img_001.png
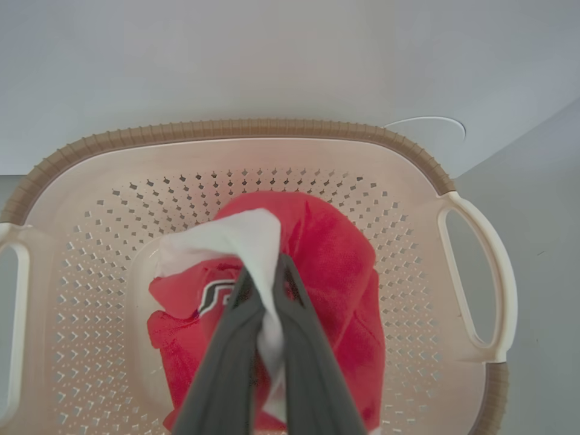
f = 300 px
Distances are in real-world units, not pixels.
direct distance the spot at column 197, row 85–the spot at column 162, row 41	36 millimetres
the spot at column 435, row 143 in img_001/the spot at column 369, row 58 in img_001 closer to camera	the spot at column 369, row 58 in img_001
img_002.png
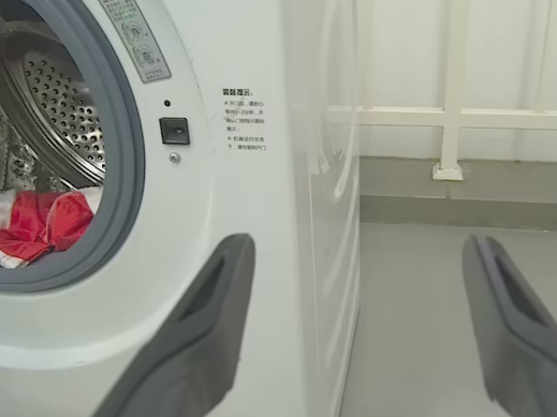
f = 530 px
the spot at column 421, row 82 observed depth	1285 millimetres
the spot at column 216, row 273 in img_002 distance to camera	99 millimetres
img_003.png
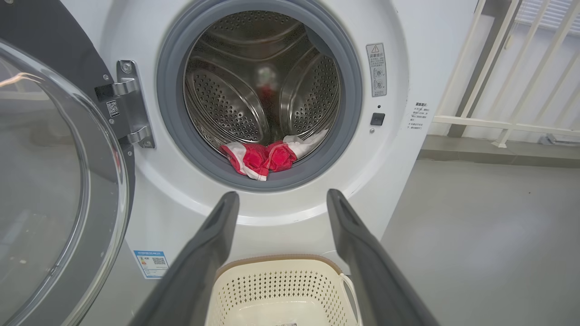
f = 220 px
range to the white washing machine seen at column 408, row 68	336 millimetres
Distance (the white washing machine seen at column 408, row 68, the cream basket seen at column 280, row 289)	542 millimetres
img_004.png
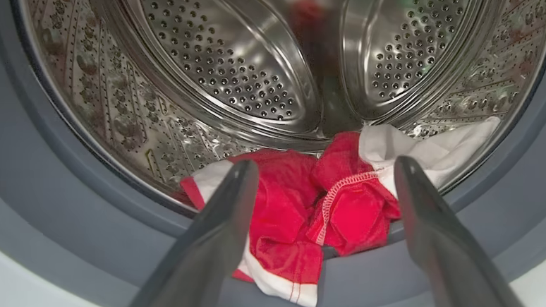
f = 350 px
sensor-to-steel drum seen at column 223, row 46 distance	492 millimetres
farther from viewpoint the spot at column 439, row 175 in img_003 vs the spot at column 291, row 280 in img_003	the spot at column 439, row 175 in img_003
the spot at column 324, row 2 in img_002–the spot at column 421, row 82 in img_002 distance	887 millimetres
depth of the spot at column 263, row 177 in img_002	400 millimetres
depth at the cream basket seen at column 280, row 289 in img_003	552 millimetres
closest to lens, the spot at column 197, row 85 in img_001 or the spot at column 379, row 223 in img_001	the spot at column 197, row 85 in img_001
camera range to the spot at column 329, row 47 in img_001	181 millimetres
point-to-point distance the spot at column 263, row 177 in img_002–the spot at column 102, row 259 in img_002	193 millimetres
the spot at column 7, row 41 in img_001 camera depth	151 millimetres
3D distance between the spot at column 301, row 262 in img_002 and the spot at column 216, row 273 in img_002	336 millimetres
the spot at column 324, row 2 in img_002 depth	466 millimetres
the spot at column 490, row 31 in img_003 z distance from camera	1223 millimetres
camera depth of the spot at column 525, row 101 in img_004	186 millimetres
